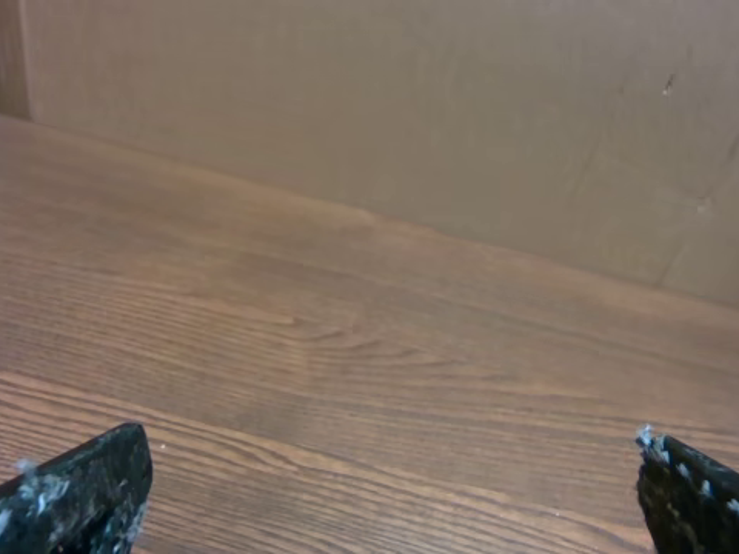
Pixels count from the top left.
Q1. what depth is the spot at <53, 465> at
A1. ~7.6 centimetres.

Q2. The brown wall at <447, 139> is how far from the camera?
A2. ~57.9 centimetres.

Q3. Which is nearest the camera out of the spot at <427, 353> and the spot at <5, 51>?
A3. The spot at <427, 353>.

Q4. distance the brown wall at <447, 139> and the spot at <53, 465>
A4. ~55.5 centimetres.

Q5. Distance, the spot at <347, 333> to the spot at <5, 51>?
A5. ~56.7 centimetres.

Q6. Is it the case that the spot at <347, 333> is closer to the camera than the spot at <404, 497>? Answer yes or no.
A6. No.

